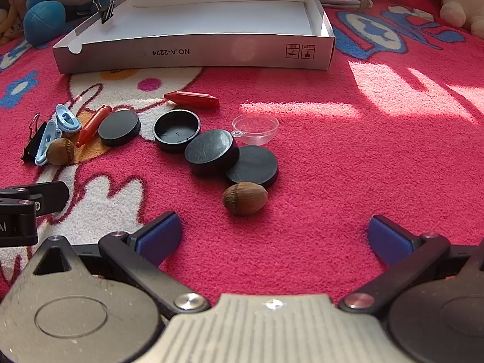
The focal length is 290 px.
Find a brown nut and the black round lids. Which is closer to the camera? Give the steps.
Brown nut: pixel (245, 198), depth ≈ 14.9 cm
Black round lids: pixel (211, 152), depth ≈ 16.9 cm
Depths: 14.9 < 16.9
Closer to the camera: brown nut
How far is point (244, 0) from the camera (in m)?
0.416
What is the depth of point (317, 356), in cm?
4.1
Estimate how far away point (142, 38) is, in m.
0.238
